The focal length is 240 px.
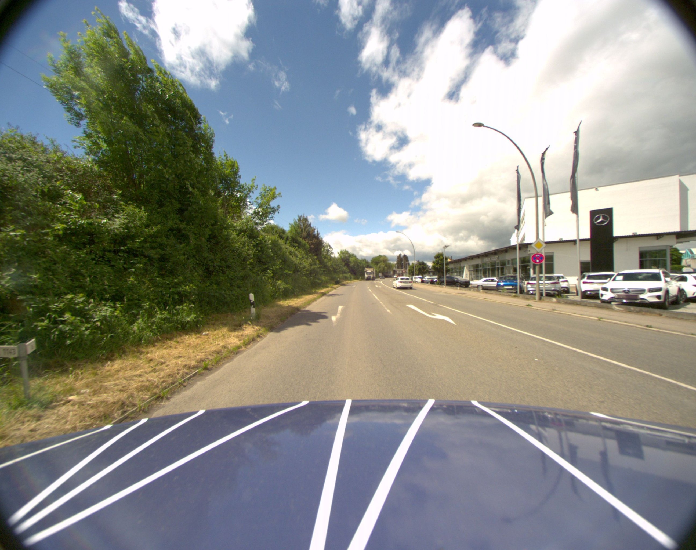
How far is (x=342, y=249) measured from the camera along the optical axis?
236ft

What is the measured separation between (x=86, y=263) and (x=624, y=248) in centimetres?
4096

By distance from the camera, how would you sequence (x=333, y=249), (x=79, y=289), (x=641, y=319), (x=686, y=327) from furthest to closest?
1. (x=333, y=249)
2. (x=641, y=319)
3. (x=686, y=327)
4. (x=79, y=289)

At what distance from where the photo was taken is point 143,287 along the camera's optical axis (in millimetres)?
6428

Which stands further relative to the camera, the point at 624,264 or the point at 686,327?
the point at 624,264

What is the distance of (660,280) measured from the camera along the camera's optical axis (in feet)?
33.6

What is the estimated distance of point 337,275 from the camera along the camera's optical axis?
144 feet

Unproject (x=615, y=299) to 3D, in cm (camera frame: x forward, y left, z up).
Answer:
(1036, -1127, -91)

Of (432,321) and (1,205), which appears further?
(432,321)

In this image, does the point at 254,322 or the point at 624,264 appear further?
the point at 624,264

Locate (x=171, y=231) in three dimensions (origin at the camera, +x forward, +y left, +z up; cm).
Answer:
(787, 573, 150)

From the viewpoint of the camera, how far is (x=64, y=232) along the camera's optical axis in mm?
5602

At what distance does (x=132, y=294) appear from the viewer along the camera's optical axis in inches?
242

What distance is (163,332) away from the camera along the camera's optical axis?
5.96 meters

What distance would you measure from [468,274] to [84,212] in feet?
186

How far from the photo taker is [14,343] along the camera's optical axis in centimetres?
352

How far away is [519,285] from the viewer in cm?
1788

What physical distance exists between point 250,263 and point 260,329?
20.6 feet

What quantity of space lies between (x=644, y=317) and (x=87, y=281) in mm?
16603

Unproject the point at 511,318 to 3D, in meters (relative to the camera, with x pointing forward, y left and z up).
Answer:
(9.30, -6.17, -1.55)

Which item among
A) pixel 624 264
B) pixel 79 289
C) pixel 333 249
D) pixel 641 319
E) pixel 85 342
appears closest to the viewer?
pixel 85 342

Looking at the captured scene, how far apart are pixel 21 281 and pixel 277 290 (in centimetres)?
977

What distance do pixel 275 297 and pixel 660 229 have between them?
123 ft
